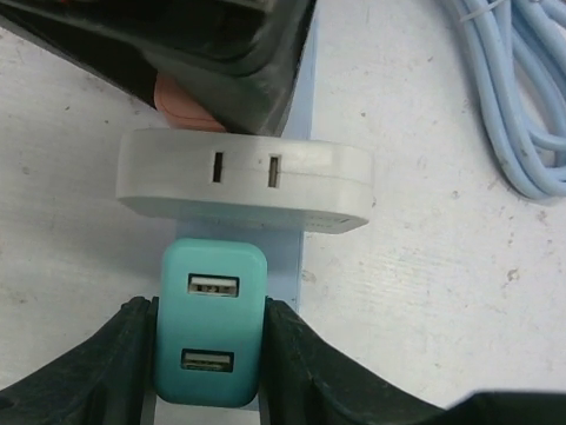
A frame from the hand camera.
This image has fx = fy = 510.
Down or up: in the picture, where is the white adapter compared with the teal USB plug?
up

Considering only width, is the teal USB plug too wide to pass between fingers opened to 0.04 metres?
No.

